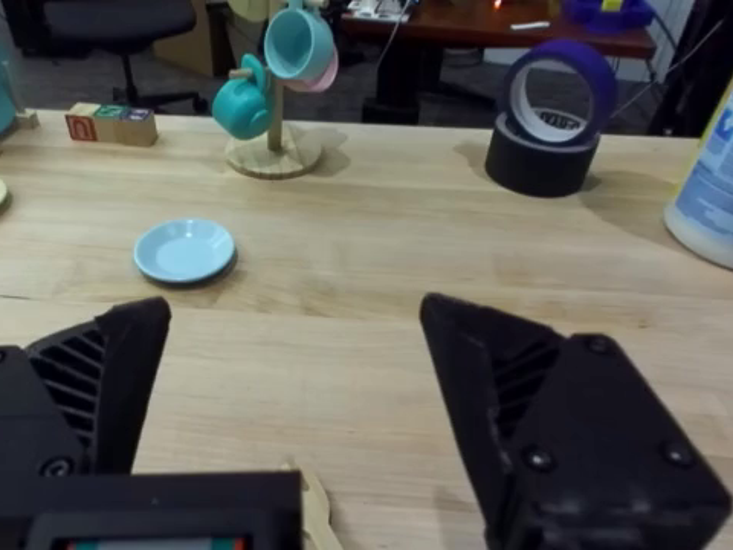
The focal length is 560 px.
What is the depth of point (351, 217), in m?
0.493
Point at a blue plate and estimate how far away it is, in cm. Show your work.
Location: (184, 251)
Edge pixels: (135, 251), (234, 251)
Span in the image = 234 - 135 = 99 px
Physical span ~ 7.8 cm
Distance from the camera = focal length * physical span / span in the image = 560 * 7.8 / 99 = 44.1 cm
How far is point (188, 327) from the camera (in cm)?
39.0
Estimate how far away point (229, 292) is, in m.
0.418
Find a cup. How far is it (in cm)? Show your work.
Location: (300, 43)
Edge pixels: (264, 39), (332, 39)
Span in the image = 332 - 264 = 68 px
Physical span ~ 6.0 cm
Distance from the camera = focal length * physical span / span in the image = 560 * 6.0 / 68 = 49.4 cm
